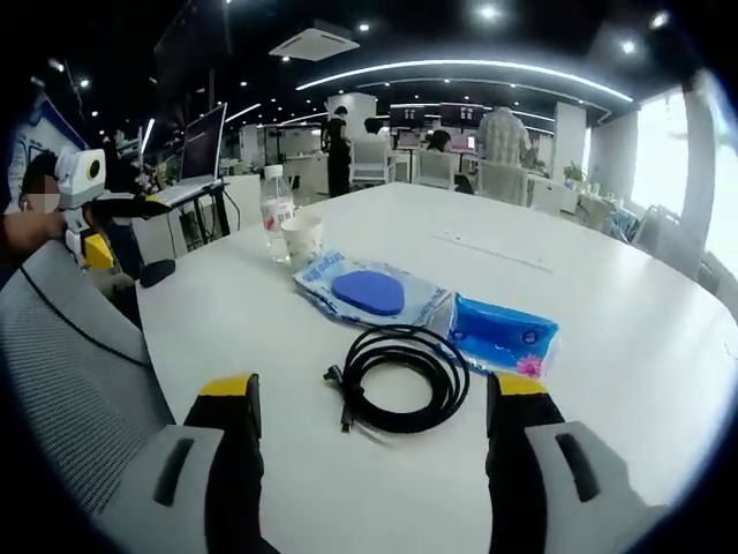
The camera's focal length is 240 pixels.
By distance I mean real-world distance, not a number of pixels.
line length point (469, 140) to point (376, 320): 3251 millimetres.
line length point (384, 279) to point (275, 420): 242 millimetres.
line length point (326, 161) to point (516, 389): 4083 millimetres.
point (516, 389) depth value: 79 millimetres.
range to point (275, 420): 176 millimetres.
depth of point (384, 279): 357 millimetres.
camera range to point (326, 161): 3623 millimetres.
